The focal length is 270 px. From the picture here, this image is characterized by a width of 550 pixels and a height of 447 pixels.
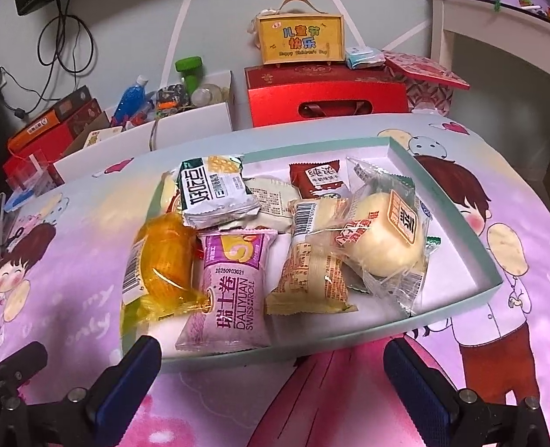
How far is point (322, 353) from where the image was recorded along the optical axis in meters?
0.17

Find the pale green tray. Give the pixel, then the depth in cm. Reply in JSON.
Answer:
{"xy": [457, 209], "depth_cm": 20.8}

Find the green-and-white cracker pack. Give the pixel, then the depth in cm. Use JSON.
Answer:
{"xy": [215, 196], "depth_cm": 19.4}

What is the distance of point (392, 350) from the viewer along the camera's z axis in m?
0.09

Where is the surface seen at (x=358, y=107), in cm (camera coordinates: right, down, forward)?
(16.7, -23.9, 49.0)

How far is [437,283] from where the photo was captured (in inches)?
7.42

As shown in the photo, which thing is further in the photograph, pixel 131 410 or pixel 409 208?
pixel 409 208

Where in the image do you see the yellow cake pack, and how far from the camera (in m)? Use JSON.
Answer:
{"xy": [165, 262], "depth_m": 0.169}

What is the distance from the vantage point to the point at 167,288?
15.8cm

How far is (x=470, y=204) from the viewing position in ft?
0.79

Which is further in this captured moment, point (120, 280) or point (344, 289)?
point (120, 280)

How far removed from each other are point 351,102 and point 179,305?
1.619 ft

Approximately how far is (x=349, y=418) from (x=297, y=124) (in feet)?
1.35

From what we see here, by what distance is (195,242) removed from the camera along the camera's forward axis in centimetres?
20.2

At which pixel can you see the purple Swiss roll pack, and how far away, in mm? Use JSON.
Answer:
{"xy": [231, 296], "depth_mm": 167}

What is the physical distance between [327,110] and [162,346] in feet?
1.59

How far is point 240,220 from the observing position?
219 mm

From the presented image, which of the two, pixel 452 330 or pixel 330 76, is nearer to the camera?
pixel 452 330

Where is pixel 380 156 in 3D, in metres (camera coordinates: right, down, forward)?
(0.138, -0.091, 0.328)

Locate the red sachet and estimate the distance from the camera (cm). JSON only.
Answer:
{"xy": [320, 179], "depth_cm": 26.2}

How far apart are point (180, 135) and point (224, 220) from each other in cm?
33.2

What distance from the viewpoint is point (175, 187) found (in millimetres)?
275
